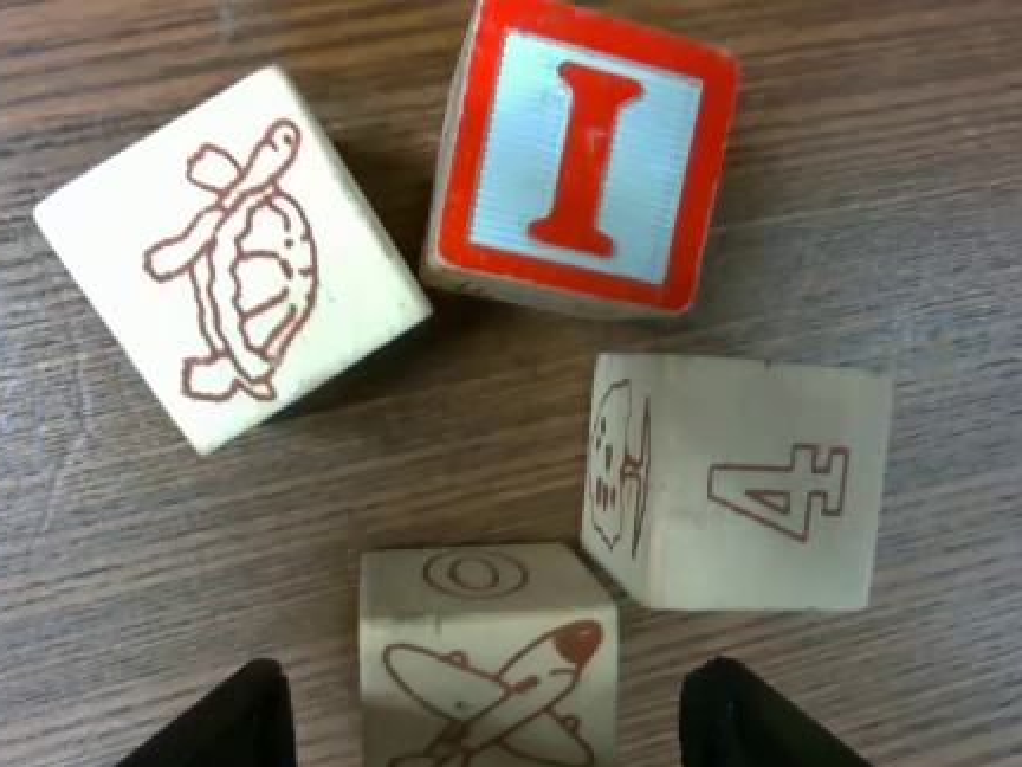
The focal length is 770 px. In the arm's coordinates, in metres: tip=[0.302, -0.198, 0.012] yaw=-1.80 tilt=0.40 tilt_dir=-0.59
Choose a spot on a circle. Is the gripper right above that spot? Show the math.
Circle: at (469, 576)
Where the gripper would land: (494, 700)
Error right in the picture ~ -0.003 m
Error up in the picture ~ 0.013 m
Picture right, in the arm's axes = (cos(yaw), sin(yaw)) = (cos(-1.80), sin(-1.80)) = (-0.227, -0.974)
Picture up, in the arm's axes = (-sin(yaw), cos(yaw)) = (0.974, -0.227)
Move = error right * picture right + error up * picture up = -0.003 * (-0.227, -0.974) + 0.013 * (0.974, -0.227) = (0.013, 0.000) m
Target = tip + move = (0.302, -0.198) + (0.013, 0.000) = (0.315, -0.198) m
Length of the move = sqrt(0.013**2 + 0.000**2) = 0.013 m
Lined up (within 0.02 m)? 0.013 < 0.02, so yes
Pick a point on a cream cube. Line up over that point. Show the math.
Cream cube: at (739, 446)
Where the gripper would land: (494, 700)
Error right in the picture ~ 0.027 m
Error up in the picture ~ 0.033 m
Picture right, in the arm's axes = (cos(yaw), sin(yaw)) = (cos(-1.80), sin(-1.80)) = (-0.227, -0.974)
Picture up, in the arm's axes = (-sin(yaw), cos(yaw)) = (0.974, -0.227)
Move = error right * picture right + error up * picture up = 0.027 * (-0.227, -0.974) + 0.033 * (0.974, -0.227) = (0.026, -0.034) m
Target = tip + move = (0.302, -0.198) + (0.026, -0.034) = (0.328, -0.232) m
Length of the move = sqrt(0.026**2 + (-0.034)**2) = 0.043 m
Already lined up (within 0.02 m)? 0.043 >= 0.02, so no
